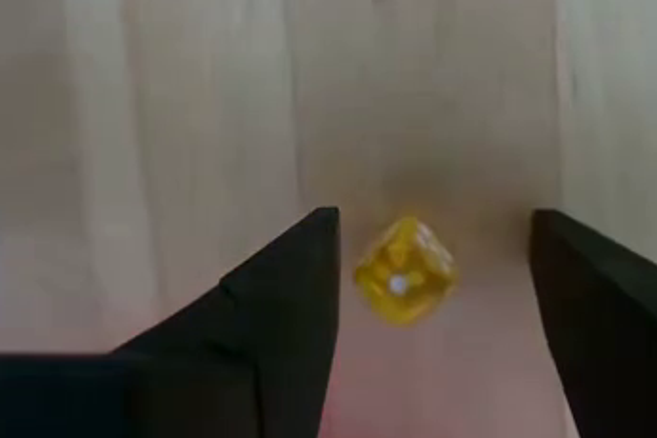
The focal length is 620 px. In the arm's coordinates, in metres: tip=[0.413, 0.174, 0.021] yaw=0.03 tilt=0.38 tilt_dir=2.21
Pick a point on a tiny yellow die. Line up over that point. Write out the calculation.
Tiny yellow die: at (404, 269)
Spot straight below the gripper: (433, 236)
Gap right in the image ≈ -0.004 m
Gap up in the image ≈ -0.004 m
Image right, in the arm's axes = (cos(yaw), sin(yaw)) = (cos(0.03), sin(0.03)) = (1.000, 0.030)
Image up, in the arm's axes = (-sin(yaw), cos(yaw)) = (-0.030, 1.000)
Move = gap right × image right + gap up × image up = -0.004 × (1.000, 0.030) + (-0.004) × (-0.030, 1.000) = (-0.004, -0.004) m
New position = tip + move = (0.413, 0.174) + (-0.004, -0.004) = (0.409, 0.170) m
Distance to move = √((-0.004)² + (-0.004)²) = 0.006 m
Lined up already (within 0.02 m)? 0.006 < 0.02, so yes
